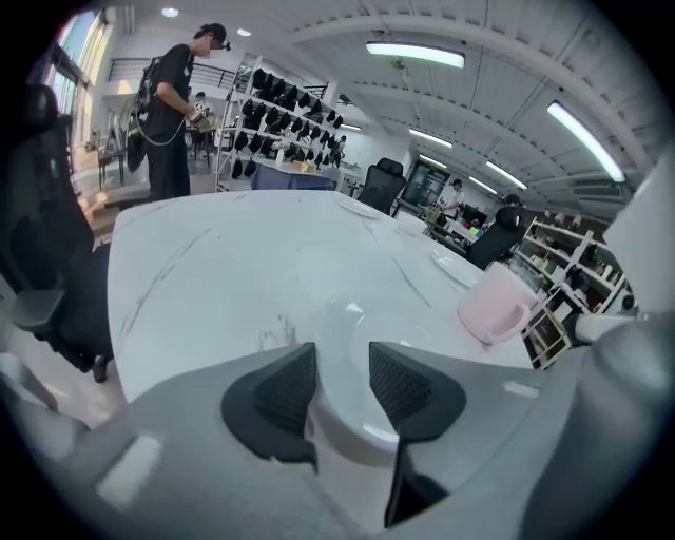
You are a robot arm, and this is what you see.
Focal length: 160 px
The distance from the camera to the spot at pixel (300, 244) is 22.5 cm.
For the spot at pixel (209, 237) versus the spot at pixel (335, 121), the deeper object is the spot at pixel (335, 121).
The camera is separated from the spot at pixel (467, 286) by 29.9 cm.
Looking through the camera, the spot at pixel (379, 405) is about 8.7 cm away.
Seen from the camera, the spot at pixel (278, 246) lies at a depth of 20.4 cm.
From the spot at pixel (252, 211) to the spot at pixel (335, 121) it is 351.4 cm.
The spot at pixel (252, 211) appears at a camera distance of 26.2 cm.
